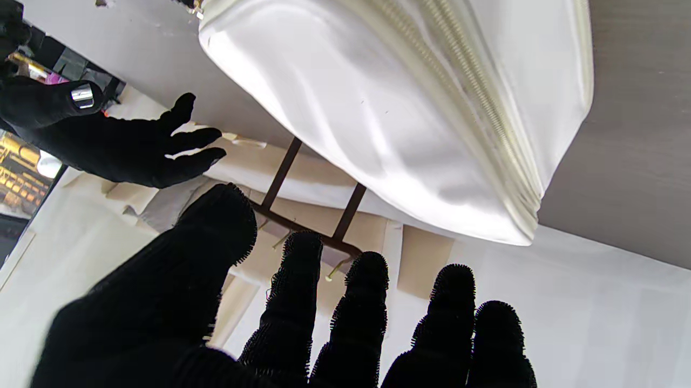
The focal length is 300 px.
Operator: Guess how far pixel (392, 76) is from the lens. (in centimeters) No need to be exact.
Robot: 11 centimeters from the camera.
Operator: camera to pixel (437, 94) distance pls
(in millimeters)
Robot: Depth: 112 millimeters.
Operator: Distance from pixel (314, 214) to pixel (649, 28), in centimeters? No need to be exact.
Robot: My estimate is 55 centimeters.
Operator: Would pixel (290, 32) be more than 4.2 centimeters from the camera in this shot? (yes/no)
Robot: Yes.
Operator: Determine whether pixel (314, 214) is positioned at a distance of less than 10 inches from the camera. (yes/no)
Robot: No.
